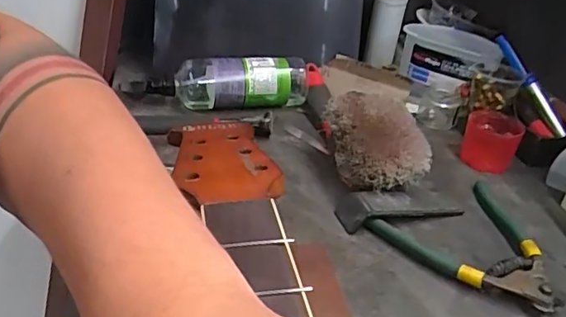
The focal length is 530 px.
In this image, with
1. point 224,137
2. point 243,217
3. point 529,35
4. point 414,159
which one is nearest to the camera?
point 243,217

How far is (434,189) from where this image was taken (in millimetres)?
597

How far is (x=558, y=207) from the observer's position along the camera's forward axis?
23.28 inches

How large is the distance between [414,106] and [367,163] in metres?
0.27

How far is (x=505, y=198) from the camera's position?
604 millimetres

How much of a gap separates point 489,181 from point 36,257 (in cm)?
79.2

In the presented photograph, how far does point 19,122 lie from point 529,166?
58.8 centimetres

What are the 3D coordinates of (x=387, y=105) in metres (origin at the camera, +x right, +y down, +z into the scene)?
(0.113, -0.058, 0.573)

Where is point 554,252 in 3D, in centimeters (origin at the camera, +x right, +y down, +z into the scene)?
(27.0, 9.3, 53.0)

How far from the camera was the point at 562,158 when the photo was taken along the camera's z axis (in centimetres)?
60.9

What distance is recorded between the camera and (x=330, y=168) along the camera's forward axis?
603 mm

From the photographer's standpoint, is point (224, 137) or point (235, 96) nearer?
point (224, 137)

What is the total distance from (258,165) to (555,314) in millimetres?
285

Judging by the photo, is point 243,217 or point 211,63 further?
point 211,63

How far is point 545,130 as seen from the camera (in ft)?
2.29

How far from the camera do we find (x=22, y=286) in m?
1.03

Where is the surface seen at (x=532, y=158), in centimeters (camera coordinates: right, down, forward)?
(31.4, 0.0, 66.8)

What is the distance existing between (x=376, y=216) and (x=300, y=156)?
14.7 cm

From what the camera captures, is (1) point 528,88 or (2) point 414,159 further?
(1) point 528,88

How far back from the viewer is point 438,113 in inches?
28.48

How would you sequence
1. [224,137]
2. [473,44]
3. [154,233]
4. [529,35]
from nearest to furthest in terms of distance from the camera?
[154,233]
[224,137]
[473,44]
[529,35]

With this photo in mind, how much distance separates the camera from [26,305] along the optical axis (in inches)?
41.73

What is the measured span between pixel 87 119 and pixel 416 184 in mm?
408
